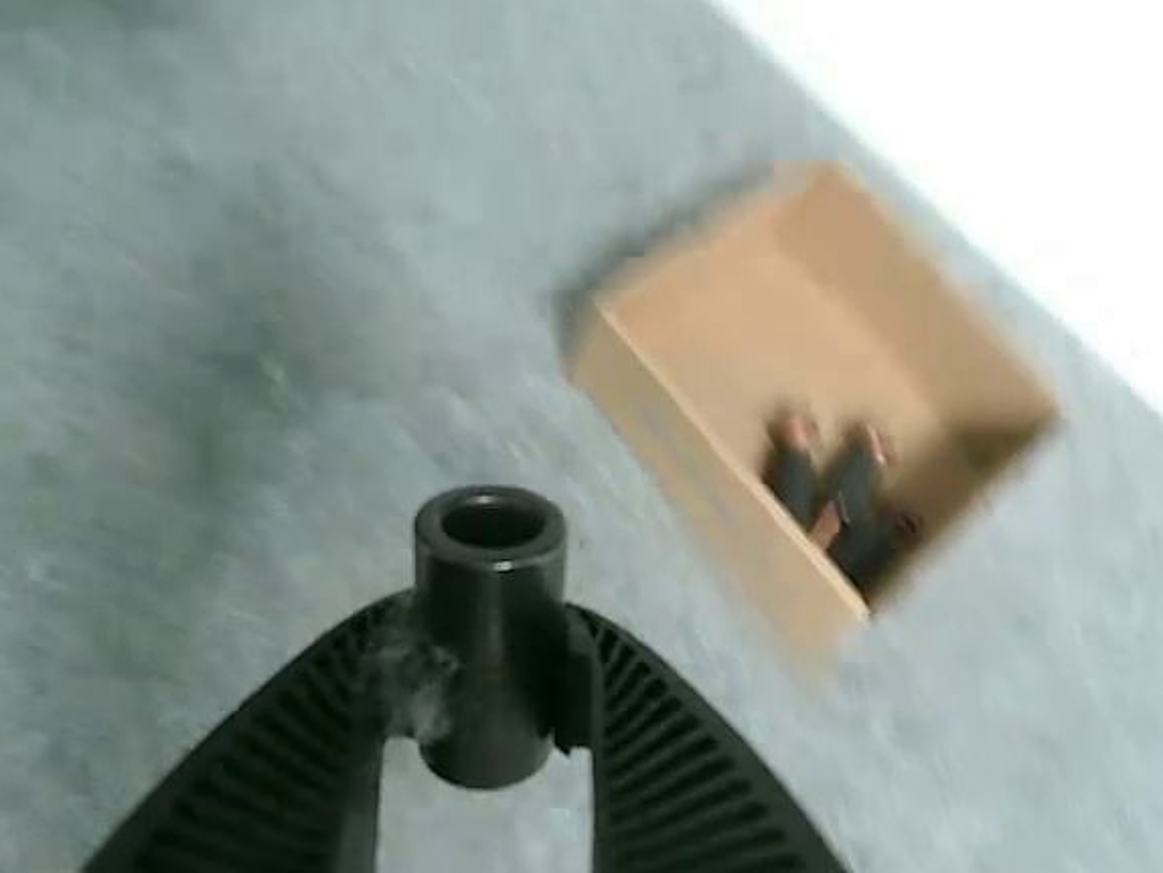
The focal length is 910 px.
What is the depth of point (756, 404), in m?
0.403
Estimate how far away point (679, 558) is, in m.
0.368
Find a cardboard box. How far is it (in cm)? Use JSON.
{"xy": [795, 298], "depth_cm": 43.2}
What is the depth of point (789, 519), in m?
0.339
